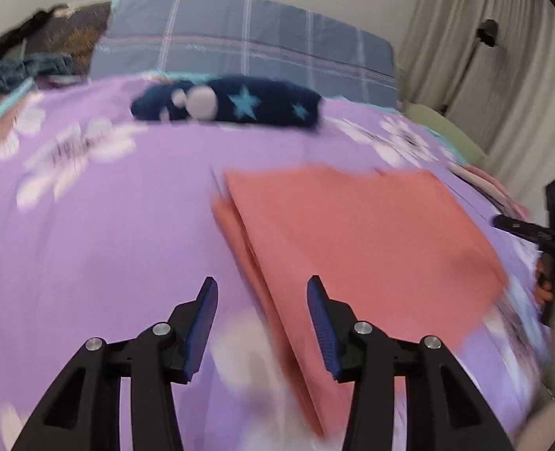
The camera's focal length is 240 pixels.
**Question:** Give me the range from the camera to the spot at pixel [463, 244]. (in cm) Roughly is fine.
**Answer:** 29 cm from the camera.

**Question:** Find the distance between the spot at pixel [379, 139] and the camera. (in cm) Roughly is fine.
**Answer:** Roughly 50 cm from the viewpoint.

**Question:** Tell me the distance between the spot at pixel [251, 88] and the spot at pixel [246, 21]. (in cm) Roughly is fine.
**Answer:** Just about 71 cm.

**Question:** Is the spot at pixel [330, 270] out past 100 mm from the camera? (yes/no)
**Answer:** Yes.

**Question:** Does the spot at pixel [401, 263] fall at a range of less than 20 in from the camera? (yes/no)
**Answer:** Yes.

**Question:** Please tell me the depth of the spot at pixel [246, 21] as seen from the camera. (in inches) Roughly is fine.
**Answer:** Roughly 29 in.

